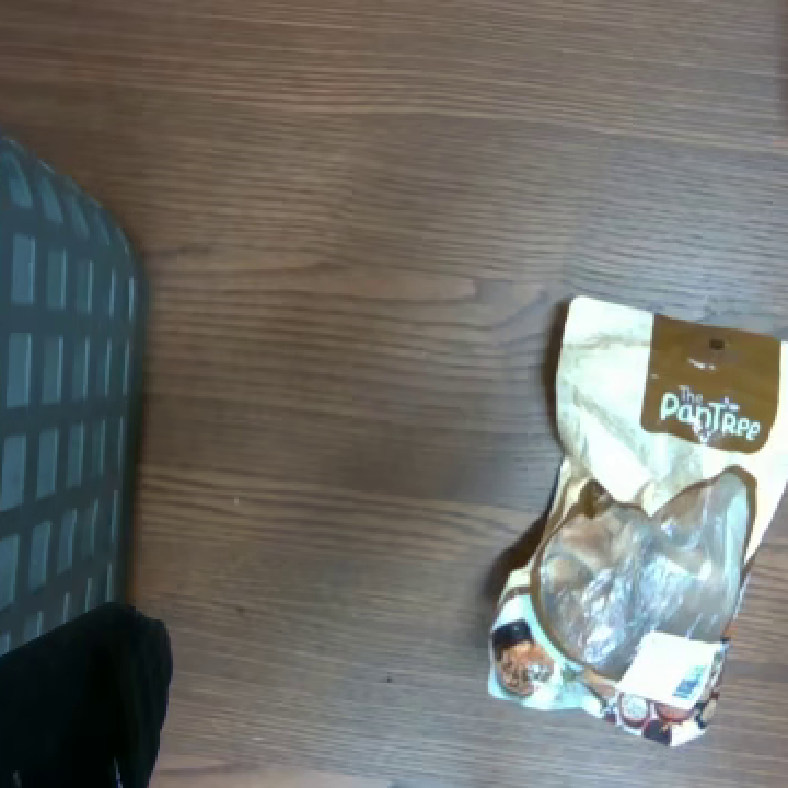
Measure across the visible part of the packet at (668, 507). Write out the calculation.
Real size ~ 21.3 cm
Opposite edges: (616, 725), (711, 329)
Apparent size = sqrt((711 - 616)**2 + (725 - 329)**2) = 407 px
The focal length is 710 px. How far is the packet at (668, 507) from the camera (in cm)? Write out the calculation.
Distance from the camera = focal length * real size / apparent size = 710 * 21.3 / 407 = 37.2 cm
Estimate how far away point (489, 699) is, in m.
0.399
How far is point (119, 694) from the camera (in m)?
0.088
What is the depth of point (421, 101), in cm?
39.0
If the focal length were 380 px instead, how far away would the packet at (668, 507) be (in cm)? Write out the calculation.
Distance from the camera = focal length * real size / apparent size = 380 * 21.3 / 407 = 19.9 cm
